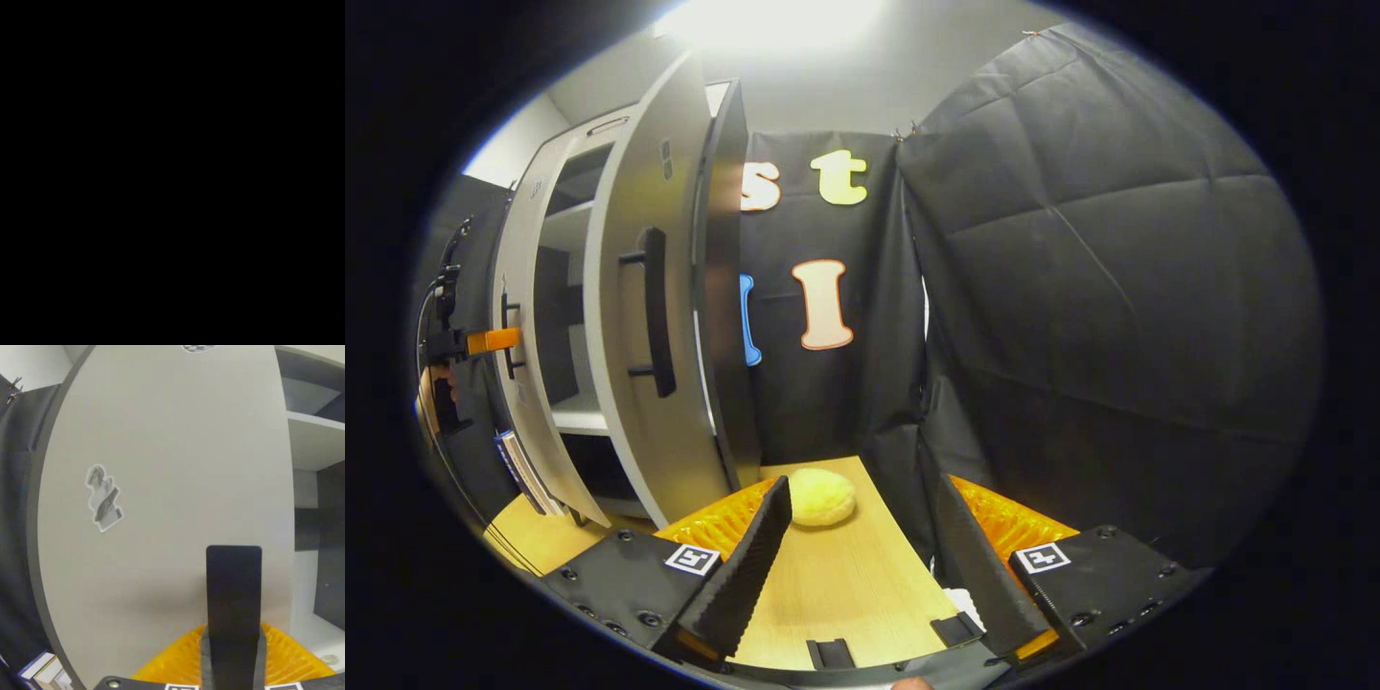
[request] Which one's further back, the small sticker at (102, 496) or the cabinet at (338, 472)?
[reply] cabinet
[request] Not the pixel distance, the real one: how far is the small sticker at (102, 496) from the cabinet at (338, 472) (centimetres)?
[reply] 44.4
[request] Estimate the distance from the camera to point (286, 573). In centimetres, please.
[reply] 15.0
[request] Give an estimate of the distance between point (114, 594) and point (90, 457). In centimetres, please.
[reply] 11.6
[request] Estimate the distance from the camera to point (191, 452). In centimetres, please.
[reply] 15.9
